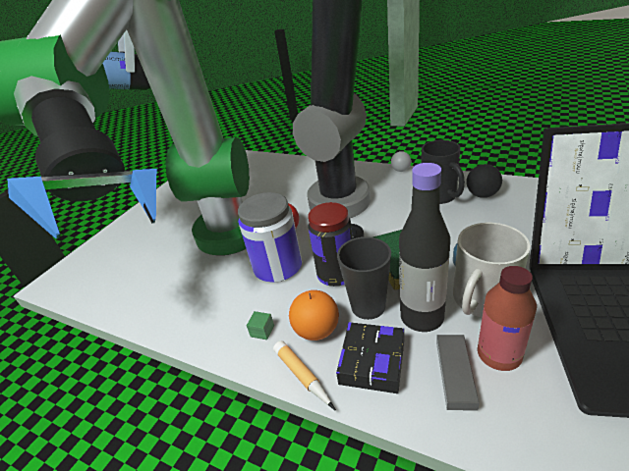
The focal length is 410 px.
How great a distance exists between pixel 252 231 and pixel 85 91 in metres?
0.276

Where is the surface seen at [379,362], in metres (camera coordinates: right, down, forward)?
(0.078, 0.153, 0.496)

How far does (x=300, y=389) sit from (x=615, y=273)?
0.463m

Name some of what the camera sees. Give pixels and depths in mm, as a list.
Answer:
- bottle [424,253]: 473 mm
- marker [302,372]: 510 mm
- box [371,357]: 503 mm
- cup [366,283]: 530 mm

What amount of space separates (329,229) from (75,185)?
0.312m

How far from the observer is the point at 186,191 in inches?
27.04

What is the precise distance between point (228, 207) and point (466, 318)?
424 mm

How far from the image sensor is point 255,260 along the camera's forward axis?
0.650m

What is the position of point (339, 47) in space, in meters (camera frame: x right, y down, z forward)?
(0.037, -0.278, 0.610)

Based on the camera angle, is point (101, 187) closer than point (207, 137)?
Yes

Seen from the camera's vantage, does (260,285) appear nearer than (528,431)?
No

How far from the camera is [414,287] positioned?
0.511m

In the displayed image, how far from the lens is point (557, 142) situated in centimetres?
53.6

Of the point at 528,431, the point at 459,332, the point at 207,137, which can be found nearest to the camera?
the point at 528,431

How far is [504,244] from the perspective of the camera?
0.571m

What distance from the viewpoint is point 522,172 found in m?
1.998

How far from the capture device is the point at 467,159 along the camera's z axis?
2.166 metres

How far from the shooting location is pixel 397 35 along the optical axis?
2290 millimetres
